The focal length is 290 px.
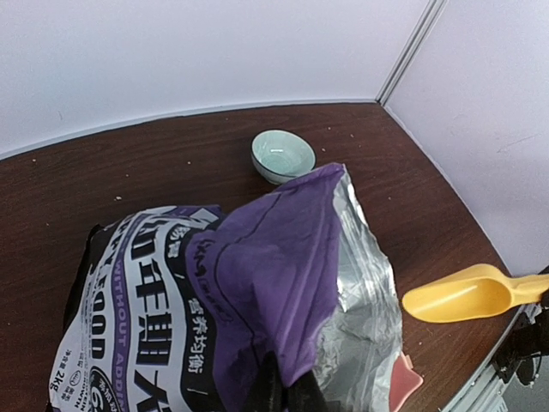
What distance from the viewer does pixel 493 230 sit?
64.3 cm

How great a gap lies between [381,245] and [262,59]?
45.0cm

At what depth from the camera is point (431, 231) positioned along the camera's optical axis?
554mm

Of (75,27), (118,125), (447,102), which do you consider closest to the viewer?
(75,27)

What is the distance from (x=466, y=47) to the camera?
56.7cm

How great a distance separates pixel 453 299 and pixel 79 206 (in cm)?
52.2

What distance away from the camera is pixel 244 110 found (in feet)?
2.01

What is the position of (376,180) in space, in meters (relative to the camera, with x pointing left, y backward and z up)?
(-0.201, -0.593, 0.073)

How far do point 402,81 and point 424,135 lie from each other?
7.17 inches

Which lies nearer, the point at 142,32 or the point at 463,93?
the point at 142,32

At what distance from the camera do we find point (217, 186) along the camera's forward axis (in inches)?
18.57

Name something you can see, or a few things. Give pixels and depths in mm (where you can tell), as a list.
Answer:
- small pale blue bowl (282, 156): 511 mm
- yellow scoop (463, 294): 249 mm
- purple-and-white bag (215, 293)

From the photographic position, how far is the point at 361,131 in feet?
2.26

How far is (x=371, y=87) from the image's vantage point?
792 millimetres

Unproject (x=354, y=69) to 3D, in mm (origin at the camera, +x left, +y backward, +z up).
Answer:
(-199, -706, 397)

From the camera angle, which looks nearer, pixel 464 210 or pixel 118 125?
pixel 118 125

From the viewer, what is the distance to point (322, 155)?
23.20 inches

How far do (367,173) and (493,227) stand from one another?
1.361 ft
